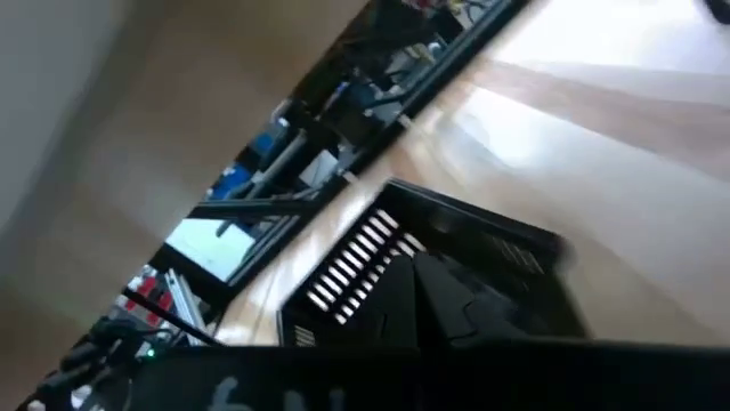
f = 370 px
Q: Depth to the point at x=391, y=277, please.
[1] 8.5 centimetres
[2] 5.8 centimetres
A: 1
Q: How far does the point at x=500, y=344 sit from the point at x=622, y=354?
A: 2.2 centimetres
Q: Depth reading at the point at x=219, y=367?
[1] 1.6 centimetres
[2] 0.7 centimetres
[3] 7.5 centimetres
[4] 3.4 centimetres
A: 4
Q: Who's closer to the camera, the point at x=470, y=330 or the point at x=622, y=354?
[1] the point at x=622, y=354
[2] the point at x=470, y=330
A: 1
